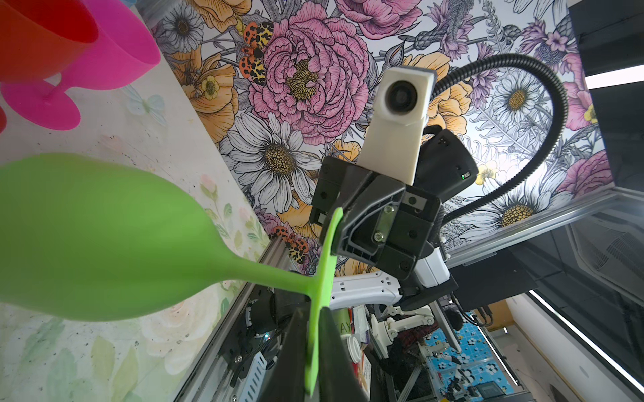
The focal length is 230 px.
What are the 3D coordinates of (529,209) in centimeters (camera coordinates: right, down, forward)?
(63.7, 4.4, 66.7)

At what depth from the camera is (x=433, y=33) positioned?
589mm

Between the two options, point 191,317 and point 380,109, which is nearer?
point 380,109

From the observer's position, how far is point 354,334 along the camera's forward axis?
845mm

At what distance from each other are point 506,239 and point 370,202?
769 mm

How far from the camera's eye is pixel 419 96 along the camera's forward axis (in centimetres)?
15.1

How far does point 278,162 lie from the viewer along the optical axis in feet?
2.37

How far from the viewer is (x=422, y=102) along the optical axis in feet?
0.50

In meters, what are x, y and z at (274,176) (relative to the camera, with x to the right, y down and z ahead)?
(-0.128, -0.053, 0.735)

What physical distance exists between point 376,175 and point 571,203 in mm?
837

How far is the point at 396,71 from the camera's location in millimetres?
151

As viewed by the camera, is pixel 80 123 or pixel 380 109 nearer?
pixel 380 109

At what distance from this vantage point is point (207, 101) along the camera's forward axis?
702 millimetres

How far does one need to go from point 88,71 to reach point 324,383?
0.38 m

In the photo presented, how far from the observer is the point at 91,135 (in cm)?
34.8

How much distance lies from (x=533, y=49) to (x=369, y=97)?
0.41 meters

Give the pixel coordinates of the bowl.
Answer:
(104, 236)

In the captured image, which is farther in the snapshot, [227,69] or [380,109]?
[227,69]
